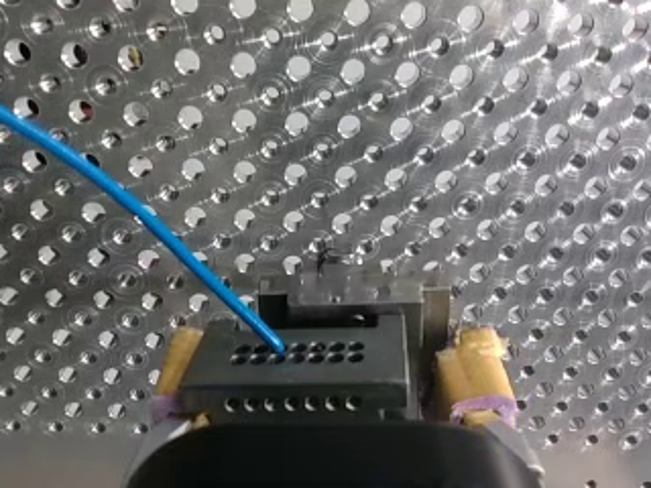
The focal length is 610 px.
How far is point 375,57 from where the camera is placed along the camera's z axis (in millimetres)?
236

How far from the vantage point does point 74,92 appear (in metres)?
0.24

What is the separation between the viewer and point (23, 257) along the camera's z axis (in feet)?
0.87

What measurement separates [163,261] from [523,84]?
6.52 inches

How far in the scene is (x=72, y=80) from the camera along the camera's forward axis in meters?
0.24

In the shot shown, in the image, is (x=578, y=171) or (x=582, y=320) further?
(x=582, y=320)

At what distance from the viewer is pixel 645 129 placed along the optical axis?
24.7cm

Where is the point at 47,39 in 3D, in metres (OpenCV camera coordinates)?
(-0.103, -0.075, 0.230)

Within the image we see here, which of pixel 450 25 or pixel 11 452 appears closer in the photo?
pixel 450 25

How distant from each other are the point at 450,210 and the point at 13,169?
18.0cm

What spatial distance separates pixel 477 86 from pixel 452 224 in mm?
58

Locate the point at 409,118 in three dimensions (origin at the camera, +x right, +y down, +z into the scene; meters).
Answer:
(0.034, -0.050, 0.245)

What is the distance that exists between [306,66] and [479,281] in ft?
0.40

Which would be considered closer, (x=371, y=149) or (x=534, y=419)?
(x=371, y=149)

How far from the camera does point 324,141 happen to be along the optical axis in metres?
0.25

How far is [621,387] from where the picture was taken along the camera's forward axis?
0.30 m

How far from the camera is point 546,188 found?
25.7 cm
